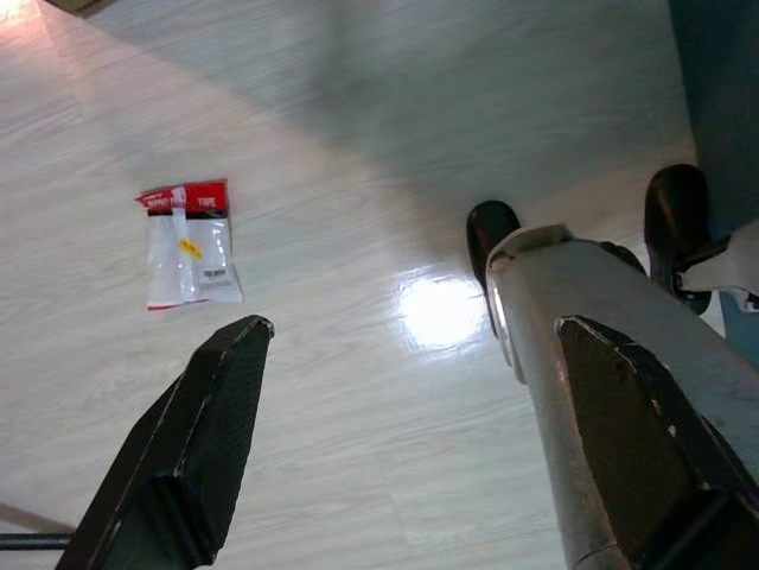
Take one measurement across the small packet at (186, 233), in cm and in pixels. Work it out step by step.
Actual size: about 15.6 cm
Endpoints: (181, 184), (194, 301)
Apparent size = sqrt((194 - 181)^2 + (301 - 184)^2) = 118 px
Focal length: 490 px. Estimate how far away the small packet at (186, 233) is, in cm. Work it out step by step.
Distance = focal length * actual size / apparent size = 490 * 15.6 / 118 = 64.8 cm
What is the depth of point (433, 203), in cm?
61.4
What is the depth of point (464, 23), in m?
0.549
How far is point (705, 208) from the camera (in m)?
0.556
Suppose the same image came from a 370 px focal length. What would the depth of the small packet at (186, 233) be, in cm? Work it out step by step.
Distance = focal length * actual size / apparent size = 370 * 15.6 / 118 = 48.9 cm
